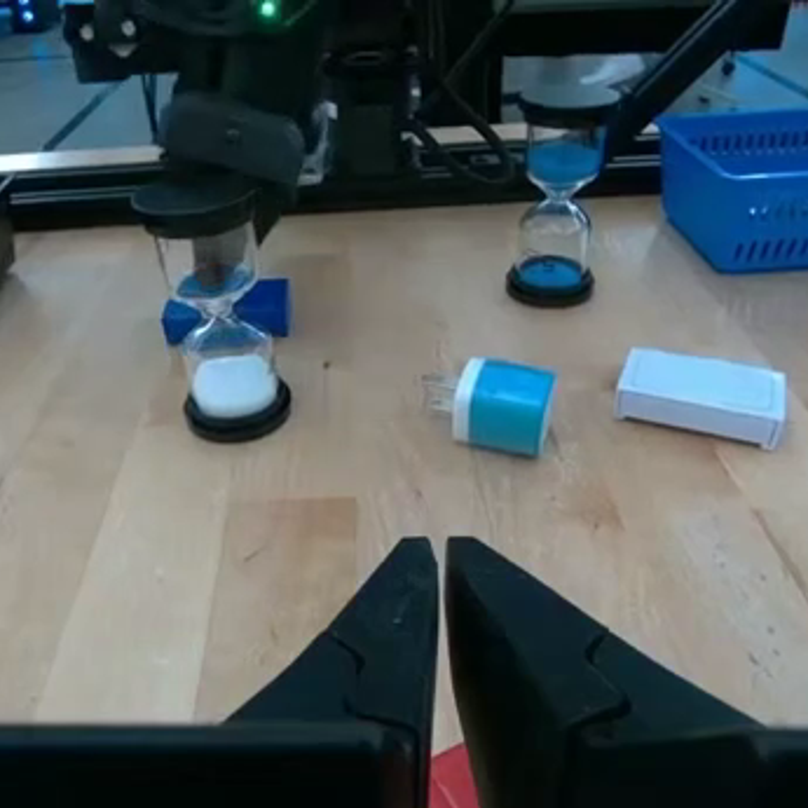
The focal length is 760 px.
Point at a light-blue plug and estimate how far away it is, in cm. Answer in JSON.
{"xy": [504, 404], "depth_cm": 28.2}
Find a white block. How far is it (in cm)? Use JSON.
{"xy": [701, 392], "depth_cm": 29.5}
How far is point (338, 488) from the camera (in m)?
0.288
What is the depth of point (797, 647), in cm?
22.0
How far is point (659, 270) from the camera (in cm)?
41.4
